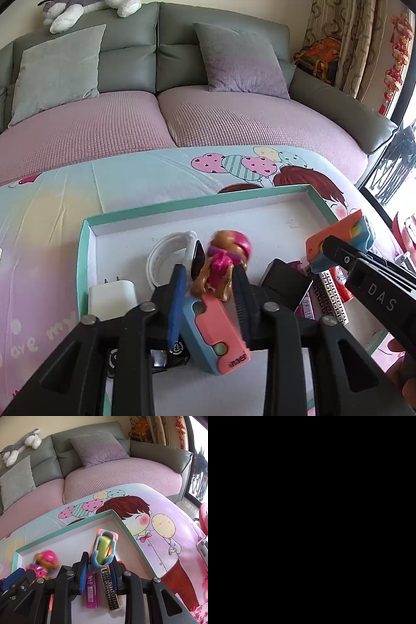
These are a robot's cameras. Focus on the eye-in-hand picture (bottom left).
Between the spot at (x=59, y=476) and the yellow-green insert at (x=103, y=547), how far is it, in centimetres? Approximately 89.0 centimetres.
Could you check which is nearer to the camera, the yellow-green insert at (x=103, y=547) or the magenta tube at (x=91, y=585)? The yellow-green insert is nearer.
What's the camera depth reading for the black-gold patterned stick at (x=109, y=587), in centimetres? Approximately 11.8 centimetres.
